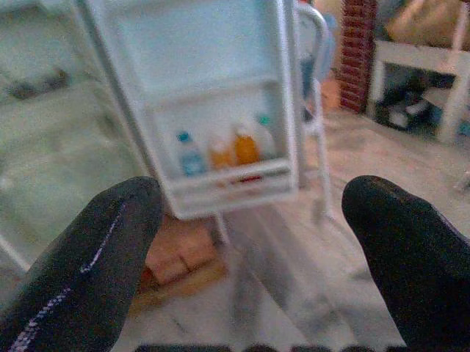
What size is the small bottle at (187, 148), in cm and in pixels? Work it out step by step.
Actual span ≈ 11.8 cm
Opposite edges: (181, 132), (197, 175)
Span in pixels = √((197 − 181)² + (175 − 132)²) = 46 px
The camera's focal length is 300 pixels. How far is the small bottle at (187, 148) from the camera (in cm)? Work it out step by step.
Depth = focal length × actual span ÷ span in pixels = 300 × 11.8 ÷ 46 = 77.0 cm
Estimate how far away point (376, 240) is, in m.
0.085
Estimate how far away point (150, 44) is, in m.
0.619
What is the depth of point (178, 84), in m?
0.674
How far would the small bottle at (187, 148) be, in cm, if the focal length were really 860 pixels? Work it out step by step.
Depth = focal length × actual span ÷ span in pixels = 860 × 11.8 ÷ 46 = 220.6 cm
